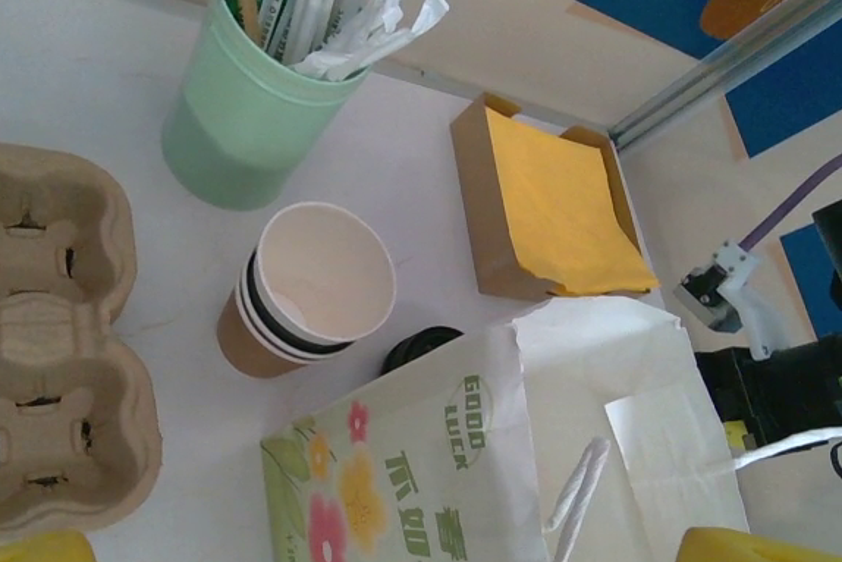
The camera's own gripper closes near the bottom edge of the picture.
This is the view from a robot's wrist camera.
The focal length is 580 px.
Q: How much do the fingers need to go left or right to get in line with the brown pulp cup carrier? Tell me briefly.
A: 19.0 cm left, roughly.
Q: What is the depth gap between the gripper fingertips and the brown pulp cup carrier, along the approach direction only? Tell me briefly.
A: Estimated 19.2 cm.
